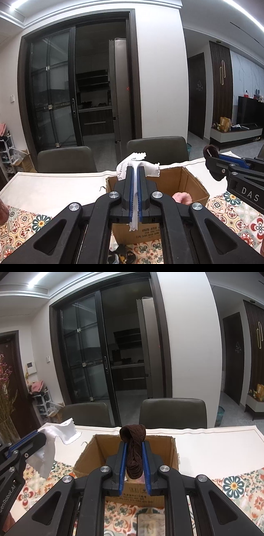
How far does the cardboard box located at <195, 183> lie from the point of view of this shot, in m? 0.30 meters.
For my depth test, please say which of pixel <185, 46> and pixel <68, 141> is the farther object. Pixel <68, 141>.
Of the two, pixel <196, 150> and pixel <150, 147>, which is closest to the camera? Pixel <150, 147>.
Which has the lower depth value, pixel <89, 109> or pixel <158, 113>? Pixel <158, 113>.
Please give distance of the cardboard box located at <195, 183> from pixel <185, 46>. Report lengths in m. 1.56 meters.
Say the depth of pixel <86, 43>. Report lengths in m. 2.45 meters.
